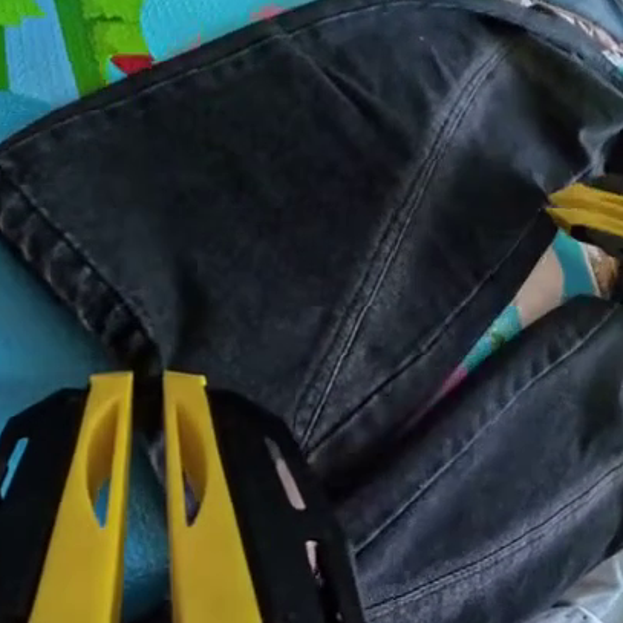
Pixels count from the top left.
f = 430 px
Q1. Need depth of pixel x=133, y=20 from the camera. A rough figure will do. Spell it out.
A1. thirty-one centimetres

Q2. Need depth of pixel x=29, y=40 from the camera. A rough figure will do. Spell it out.
A2. twenty-six centimetres

Q3. Need depth of pixel x=40, y=31 from the camera. A rough figure will do. Spell it out.
A3. twenty-seven centimetres

Q4. Need depth of pixel x=163, y=43 from the camera. A rough figure will do. Spell it out.
A4. thirty-two centimetres

Q5. Need depth of pixel x=23, y=42 from the camera. A rough figure will do. Spell it out.
A5. twenty-six centimetres

Q6. Need depth of pixel x=72, y=332 from the camera. A rough figure will do. Spell it out.
A6. twenty-three centimetres

Q7. How far off is pixel x=152, y=0 from whoever took this picture? A rough figure will do. Spell it out.
A7. thirty-three centimetres

Q8. What's the as-the-crow-flies distance from pixel x=40, y=31 to pixel x=163, y=43? A rough figure will do. Spell it out.
A8. ten centimetres

